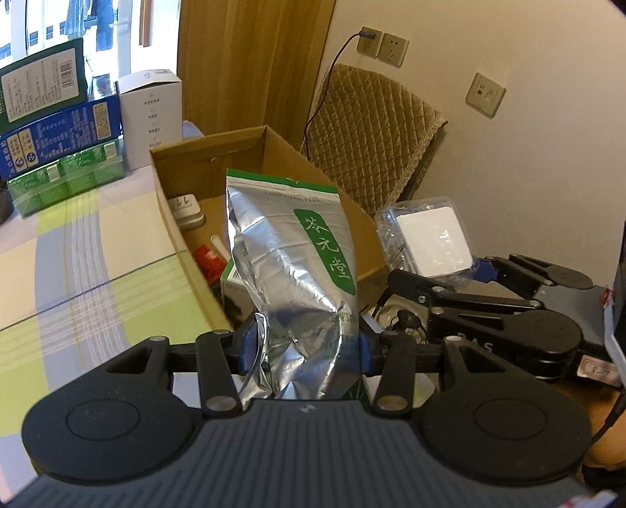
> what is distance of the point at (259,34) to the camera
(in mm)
642
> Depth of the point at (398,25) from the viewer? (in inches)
23.7
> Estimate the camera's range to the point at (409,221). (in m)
0.242
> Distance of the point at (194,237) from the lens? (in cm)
43.6
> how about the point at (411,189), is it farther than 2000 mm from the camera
no
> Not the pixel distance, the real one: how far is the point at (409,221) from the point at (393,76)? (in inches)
26.4
